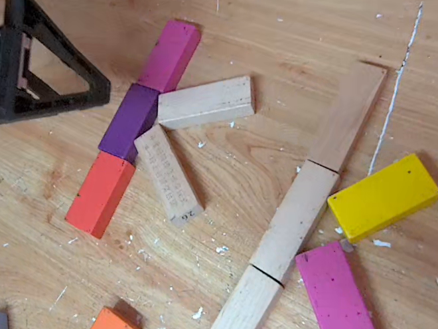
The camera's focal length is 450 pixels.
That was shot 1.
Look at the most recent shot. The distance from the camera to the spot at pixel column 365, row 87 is 31.6 cm.
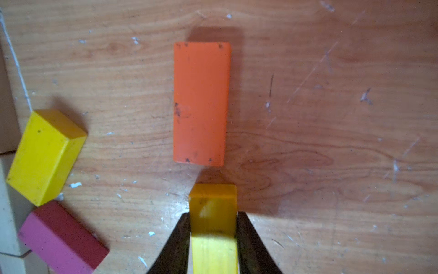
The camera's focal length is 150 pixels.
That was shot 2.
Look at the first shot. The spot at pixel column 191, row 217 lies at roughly 32.8 cm from the camera.
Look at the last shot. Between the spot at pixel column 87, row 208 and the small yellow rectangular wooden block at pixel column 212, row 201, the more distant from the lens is the spot at pixel column 87, row 208.
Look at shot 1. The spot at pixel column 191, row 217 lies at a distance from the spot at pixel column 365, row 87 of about 14.7 cm.
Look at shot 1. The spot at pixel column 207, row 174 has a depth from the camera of 33.9 cm.
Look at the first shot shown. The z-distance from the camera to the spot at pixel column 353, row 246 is 28.6 cm.
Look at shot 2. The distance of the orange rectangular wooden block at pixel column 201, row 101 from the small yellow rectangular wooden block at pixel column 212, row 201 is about 5.1 cm.
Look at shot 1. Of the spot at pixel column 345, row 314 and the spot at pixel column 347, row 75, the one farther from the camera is the spot at pixel column 347, row 75.
